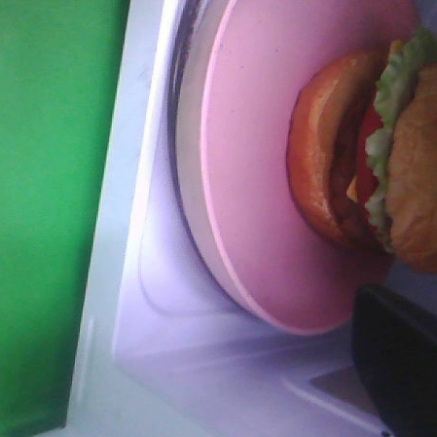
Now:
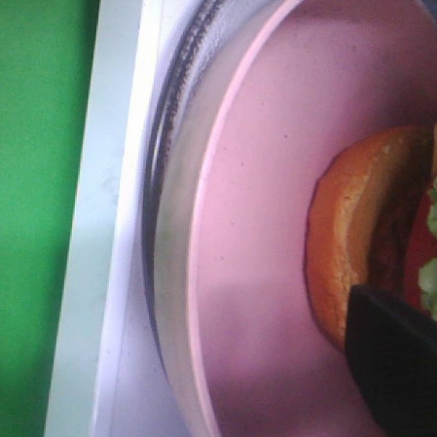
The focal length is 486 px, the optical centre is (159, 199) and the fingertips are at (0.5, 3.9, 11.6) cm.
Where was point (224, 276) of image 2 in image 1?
[227, 149]
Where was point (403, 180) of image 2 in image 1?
[366, 88]
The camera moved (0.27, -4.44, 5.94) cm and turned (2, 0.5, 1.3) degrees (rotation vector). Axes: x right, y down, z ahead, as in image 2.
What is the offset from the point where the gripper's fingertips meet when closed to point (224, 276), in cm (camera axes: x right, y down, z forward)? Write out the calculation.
In image 1: (227, 149)
Lens distortion: small
Corrected for the turn = (227, 149) rotated by (-2, -0.5, -1.3) degrees = (222, 165)
Parallax in y = 165 − 276 = -111 px
Pixels from centre = 165 − 199 = -34 px
Depth = (focal length × move down − pixels from centre × move ahead) ÷ parallax = (486 × (-4.44) − (-34) × 5.94) ÷ (-111) = (-2157.84 − (-201.96)) ÷ (-111) = -1955.88 ÷ (-111) = 17.6 cm
Right of the camera = (x − centre x) × depth ÷ focal length = (224 − 159) × 17.6 ÷ 486 = 2.4 cm
Down from the camera = (y − centre y) × depth ÷ focal length = (276 − 199) × 17.6 ÷ 486 = 2.8 cm
From the fingertips = (right, down, depth) − fingertips = (2.4, 2.8, 17.6) − (0.5, 3.9, 11.6) = (1.9, -1.1, 6.0) cm
Between the fingers? no
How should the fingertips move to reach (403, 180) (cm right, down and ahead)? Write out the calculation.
In image 1: (366, 88)
Lens distortion: small
Corrected for the turn = (366, 88) rotated by (-2, -0.5, -1.3) degrees = (357, 102)
Parallax in y = 102 − 180 = -78 px
Pixels from centre = 102 − 199 = -97 px
Depth = (focal length × move down − pixels from centre × move ahead) ÷ parallax = (486 × (-4.44) − (-97) × 5.94) ÷ (-78) = (-2157.84 − (-576.18)) ÷ (-78) = -1581.66 ÷ (-78) = 20.3 cm
Right of the camera = (x − centre x) × depth ÷ focal length = (403 − 159) × 20.3 ÷ 486 = 10.2 cm
Down from the camera = (y − centre y) × depth ÷ focal length = (180 − 199) × 20.3 ÷ 486 = -0.8 cm
From the fingertips = (right, down, depth) − fingertips = (10.2, -0.8, 20.3) − (0.5, 3.9, 11.6) = (9.7, -4.7, 8.7) cm
Between the fingers? no
